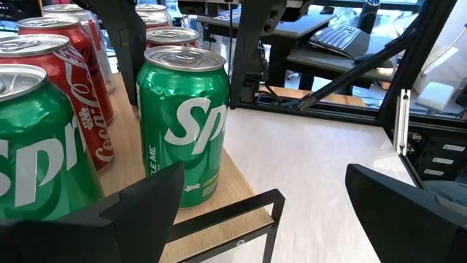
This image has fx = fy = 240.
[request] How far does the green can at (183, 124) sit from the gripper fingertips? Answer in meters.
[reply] My estimate: 0.067 meters.
